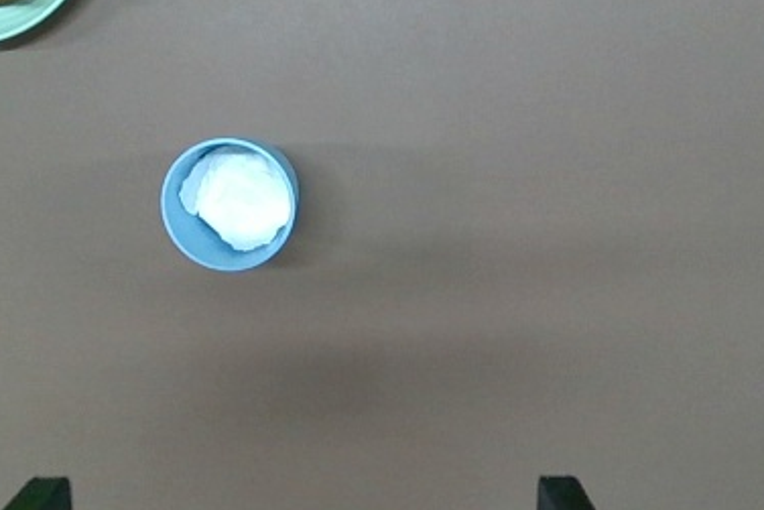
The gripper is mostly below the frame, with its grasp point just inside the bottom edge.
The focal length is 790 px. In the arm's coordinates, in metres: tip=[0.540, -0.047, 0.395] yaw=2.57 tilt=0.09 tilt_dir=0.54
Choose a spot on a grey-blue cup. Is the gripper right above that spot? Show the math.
Grey-blue cup: at (196, 238)
Where the gripper would land: (365, 188)
Gap right in the picture ≈ -0.110 m
Gap up in the picture ≈ -0.022 m
Picture right, in the arm's axes = (cos(yaw), sin(yaw)) = (cos(2.57), sin(2.57)) = (-0.841, 0.541)
Picture up, in the arm's axes = (-sin(yaw), cos(yaw)) = (-0.541, -0.841)
Move = gap right × picture right + gap up × picture up = -0.110 × (-0.841, 0.541) + (-0.022) × (-0.541, -0.841) = (0.104, -0.041) m
Target = tip + move = (0.540, -0.047) + (0.104, -0.041) = (0.644, -0.088) m
Length of the move = √(0.104² + (-0.041)²) = 0.112 m
Lined up (within 0.02 m)? 0.112 ≥ 0.02, so no
